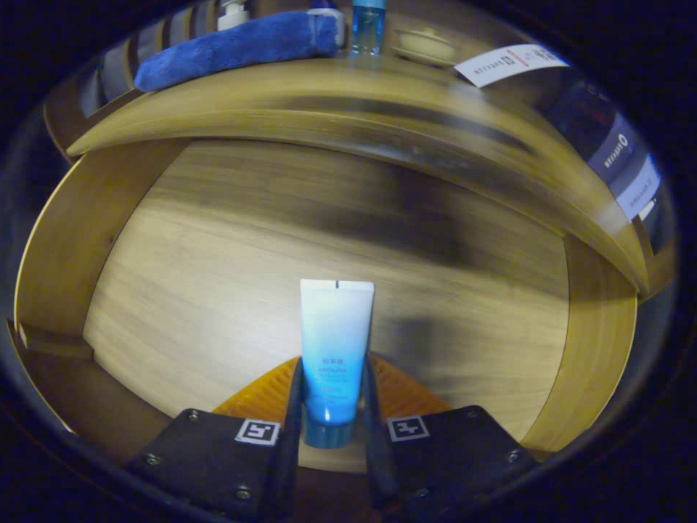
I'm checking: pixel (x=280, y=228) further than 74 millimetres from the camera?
yes
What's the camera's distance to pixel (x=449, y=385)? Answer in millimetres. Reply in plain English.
138 millimetres or so.
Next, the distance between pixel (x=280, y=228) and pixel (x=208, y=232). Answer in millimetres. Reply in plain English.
Just about 61 millimetres.
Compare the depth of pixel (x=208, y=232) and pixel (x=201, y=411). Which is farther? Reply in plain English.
Pixel (x=208, y=232) is deeper.
